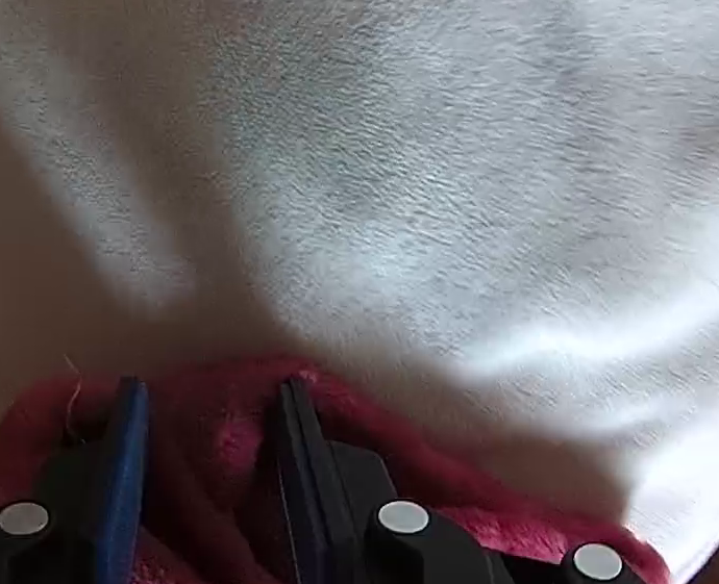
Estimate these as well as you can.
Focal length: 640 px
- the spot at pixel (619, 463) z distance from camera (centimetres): 15
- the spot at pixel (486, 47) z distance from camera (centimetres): 12
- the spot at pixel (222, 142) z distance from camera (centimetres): 13
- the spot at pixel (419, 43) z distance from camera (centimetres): 12
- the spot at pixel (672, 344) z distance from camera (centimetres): 14
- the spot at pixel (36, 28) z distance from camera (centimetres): 14
